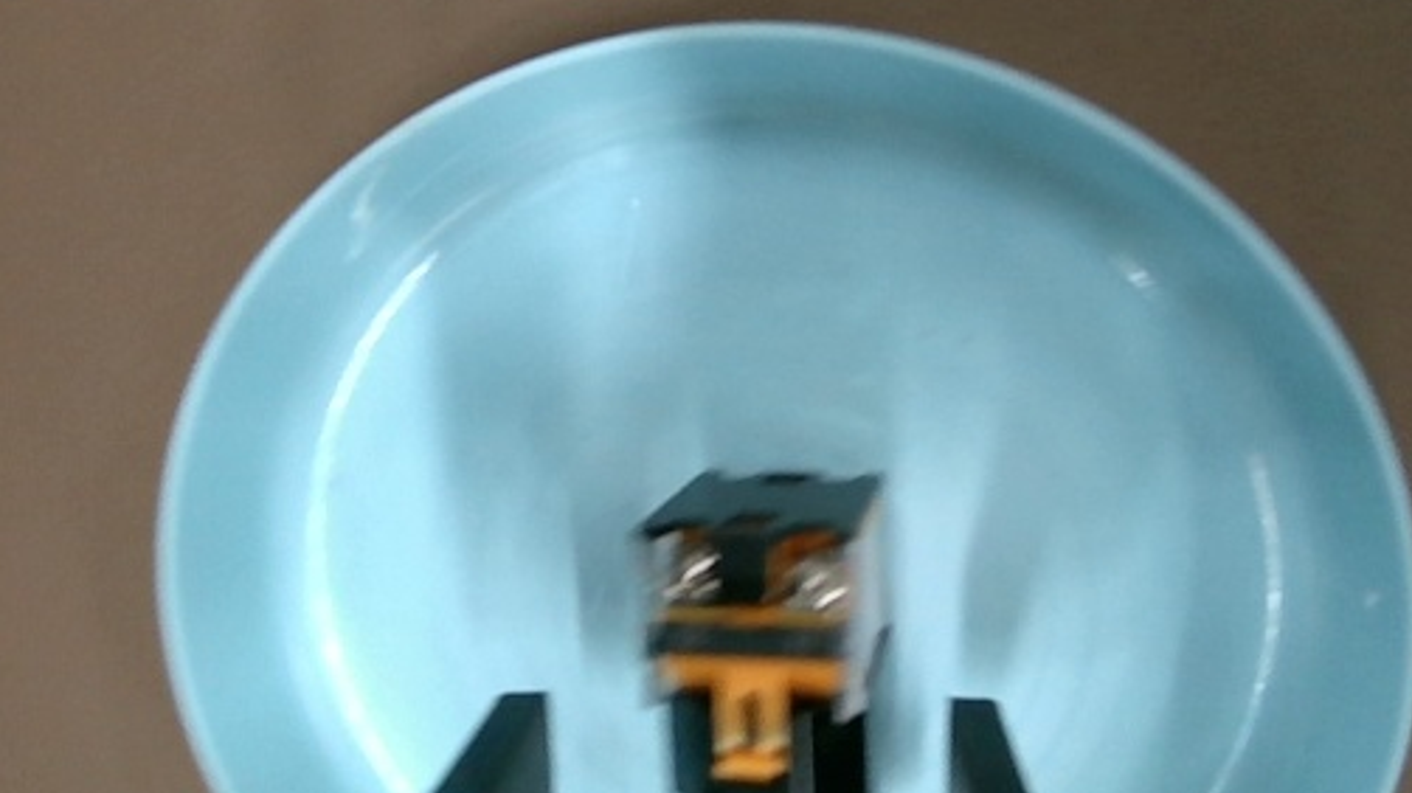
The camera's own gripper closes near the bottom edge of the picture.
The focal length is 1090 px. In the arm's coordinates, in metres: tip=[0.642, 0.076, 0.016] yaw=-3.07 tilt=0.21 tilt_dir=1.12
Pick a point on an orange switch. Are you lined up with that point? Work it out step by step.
Orange switch: at (766, 634)
Where the gripper would land: (745, 787)
Error right in the picture ≈ 0.006 m
Error up in the picture ≈ 0.035 m
Picture right, in the arm's axes = (cos(yaw), sin(yaw)) = (cos(-3.07), sin(-3.07)) = (-0.997, -0.072)
Picture up, in the arm's axes = (-sin(yaw), cos(yaw)) = (0.072, -0.997)
Move = error right · picture right + error up · picture up = 0.006 · (-0.997, -0.072) + 0.035 · (0.072, -0.997) = (-0.003, -0.035) m
Target = tip + move = (0.642, 0.076) + (-0.003, -0.035) = (0.639, 0.041) m
Distance to move = √((-0.003)² + (-0.035)²) = 0.035 m
Lined up (within 0.02 m)? 0.035 ≥ 0.02, so no
